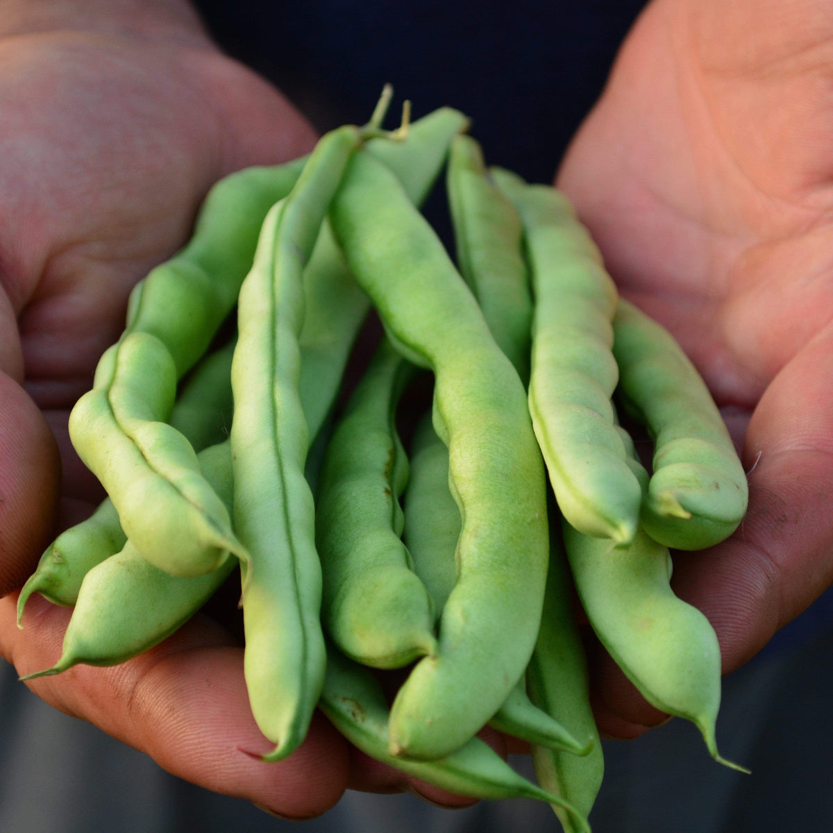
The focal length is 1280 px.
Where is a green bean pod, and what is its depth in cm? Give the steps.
Pixel: (280, 461)
Endpoints: (271, 755), (325, 136)
Apparent size = sqrt((325 - 271)^2 + (755 - 136)^2) = 621 px
True size ≈ 12.0 cm
Distance = focal length * true size / apparent size = 1280 * 12.0 / 621 = 24.7 cm
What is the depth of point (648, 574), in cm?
24.7
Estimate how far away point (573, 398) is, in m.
0.262
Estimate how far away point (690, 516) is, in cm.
23.6
